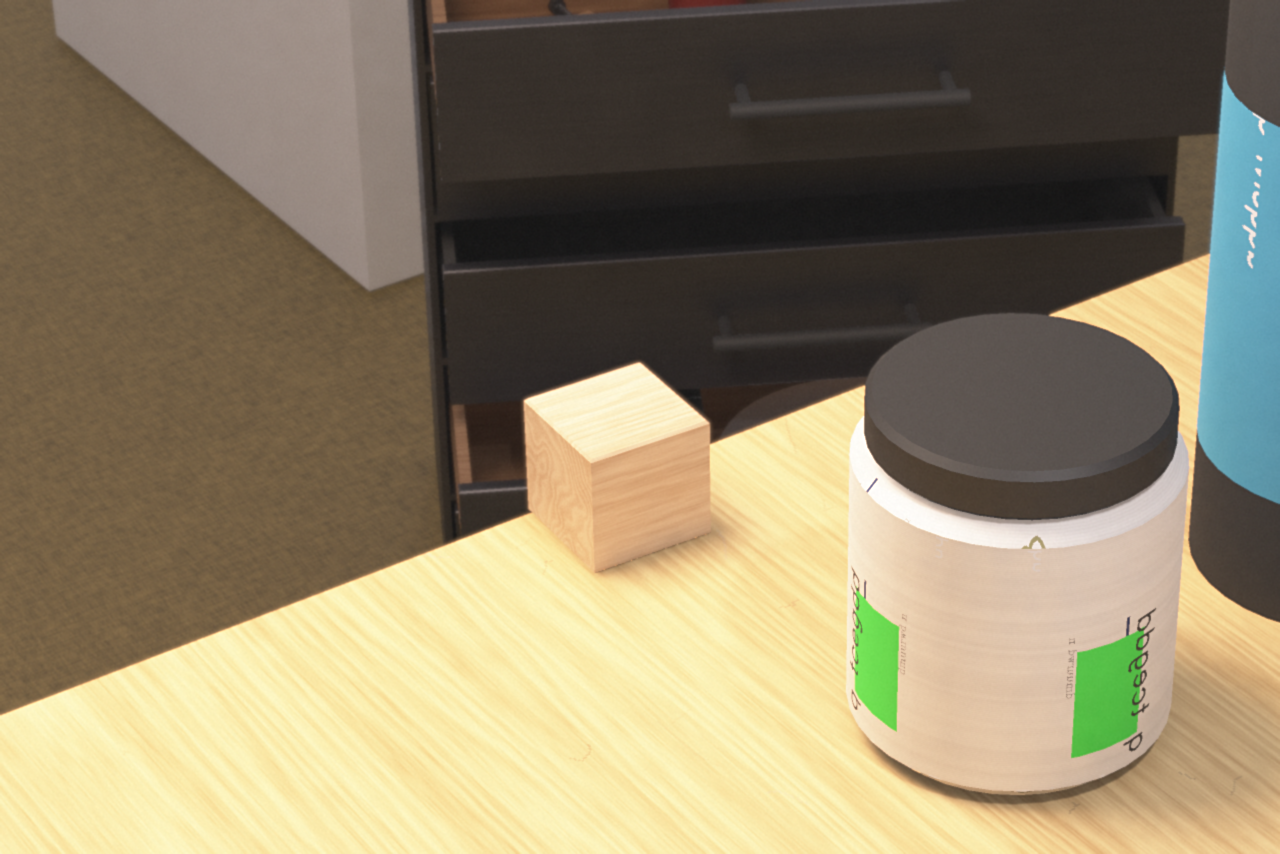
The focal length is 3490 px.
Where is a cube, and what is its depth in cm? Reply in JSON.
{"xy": [618, 466], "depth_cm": 101.4}
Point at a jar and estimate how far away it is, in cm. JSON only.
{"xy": [1015, 552], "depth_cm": 88.9}
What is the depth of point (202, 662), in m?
0.996
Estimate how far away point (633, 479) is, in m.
1.020
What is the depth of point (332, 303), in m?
2.982
